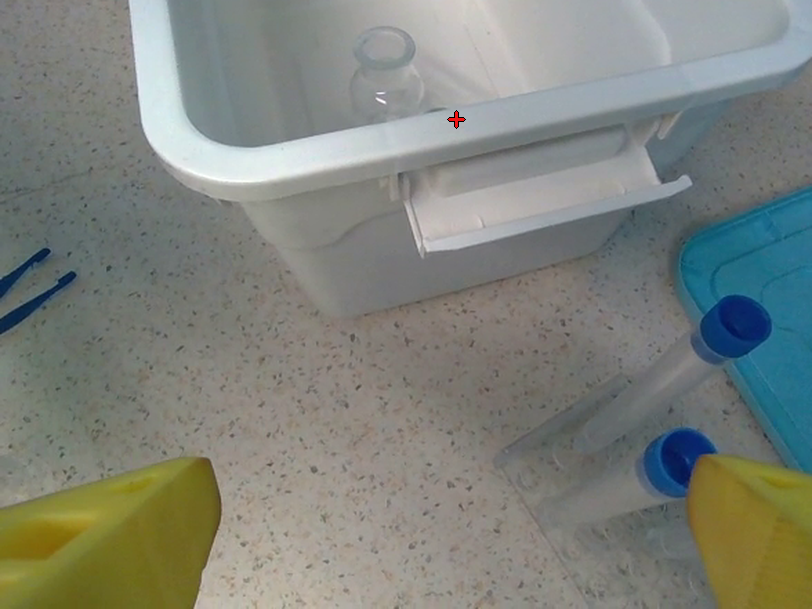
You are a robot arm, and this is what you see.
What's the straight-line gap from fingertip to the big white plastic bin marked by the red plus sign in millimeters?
108
